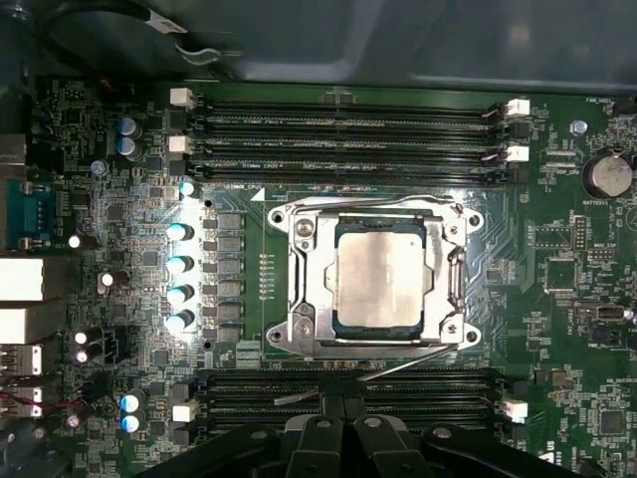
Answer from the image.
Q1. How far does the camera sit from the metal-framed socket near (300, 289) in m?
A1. Around 0.184 metres

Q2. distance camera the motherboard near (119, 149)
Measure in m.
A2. Around 0.175 metres

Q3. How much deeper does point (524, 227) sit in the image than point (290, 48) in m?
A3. Around 0.031 metres

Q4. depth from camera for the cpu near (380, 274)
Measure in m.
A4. Around 0.182 metres

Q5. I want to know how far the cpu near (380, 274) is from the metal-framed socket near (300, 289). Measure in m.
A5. Around 0.038 metres

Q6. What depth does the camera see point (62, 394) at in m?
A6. Around 0.182 metres

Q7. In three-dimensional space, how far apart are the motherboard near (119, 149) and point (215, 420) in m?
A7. Around 0.131 metres

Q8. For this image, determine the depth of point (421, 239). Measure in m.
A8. Around 0.185 metres

